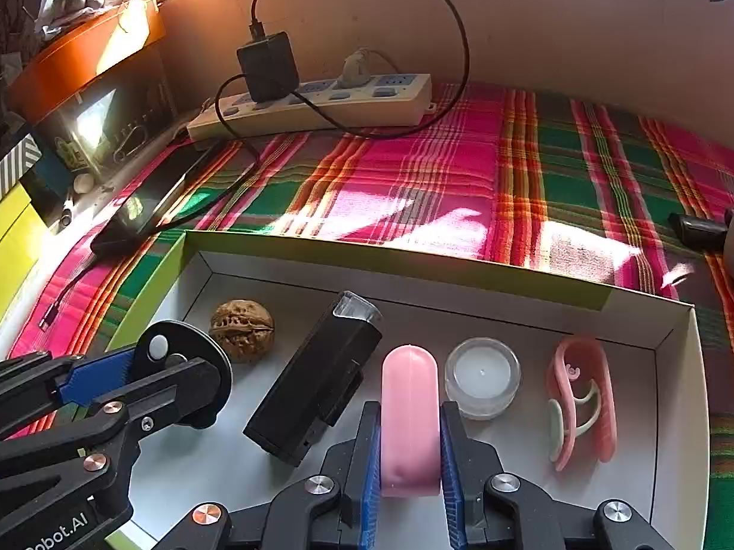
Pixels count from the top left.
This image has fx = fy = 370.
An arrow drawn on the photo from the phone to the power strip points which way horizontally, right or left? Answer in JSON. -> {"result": "right"}
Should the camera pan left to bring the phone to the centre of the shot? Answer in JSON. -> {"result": "yes"}
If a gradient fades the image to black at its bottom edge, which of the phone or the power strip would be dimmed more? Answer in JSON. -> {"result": "the phone"}
